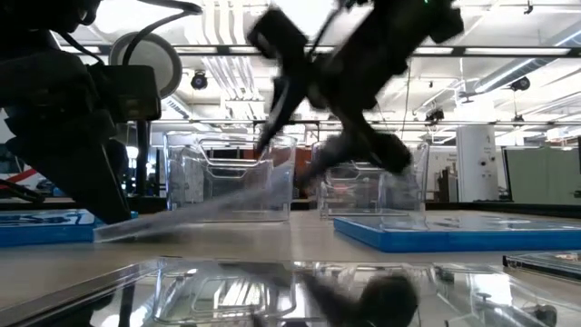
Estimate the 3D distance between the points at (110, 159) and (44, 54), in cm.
16.7
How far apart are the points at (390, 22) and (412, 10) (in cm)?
2.0
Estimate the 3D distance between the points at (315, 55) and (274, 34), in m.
0.090
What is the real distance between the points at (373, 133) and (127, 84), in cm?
22.4
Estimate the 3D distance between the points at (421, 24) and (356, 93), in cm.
8.1
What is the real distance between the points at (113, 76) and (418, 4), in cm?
26.0
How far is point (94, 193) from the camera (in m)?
0.202
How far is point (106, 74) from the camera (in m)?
0.244
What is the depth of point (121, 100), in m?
0.251
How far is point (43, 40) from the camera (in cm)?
24.0
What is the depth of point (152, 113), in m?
0.282
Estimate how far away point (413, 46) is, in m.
0.259
